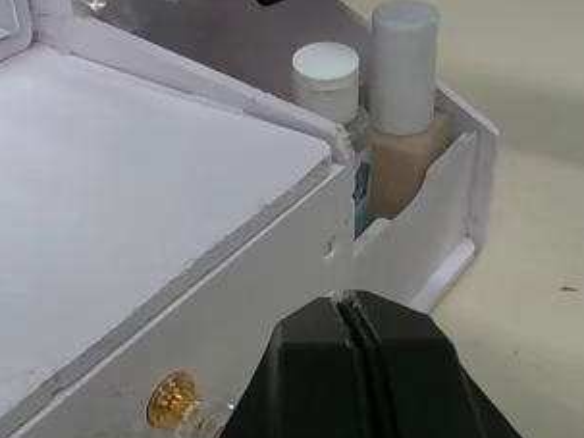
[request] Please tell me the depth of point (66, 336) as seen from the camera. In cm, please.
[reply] About 14.9 cm
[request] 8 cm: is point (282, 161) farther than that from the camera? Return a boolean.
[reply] True
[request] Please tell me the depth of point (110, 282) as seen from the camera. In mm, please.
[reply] About 162 mm
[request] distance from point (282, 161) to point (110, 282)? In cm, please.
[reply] About 6.0 cm
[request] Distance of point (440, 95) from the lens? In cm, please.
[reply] About 31.2 cm
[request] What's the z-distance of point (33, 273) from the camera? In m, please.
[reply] About 0.166 m
